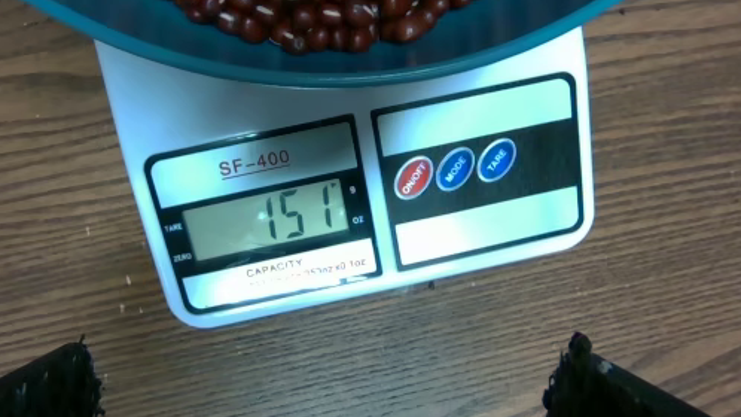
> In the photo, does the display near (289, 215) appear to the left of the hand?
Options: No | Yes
Yes
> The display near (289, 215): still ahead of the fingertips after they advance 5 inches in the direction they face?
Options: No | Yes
No
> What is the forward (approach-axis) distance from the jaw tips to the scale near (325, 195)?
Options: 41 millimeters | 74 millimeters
74 millimeters
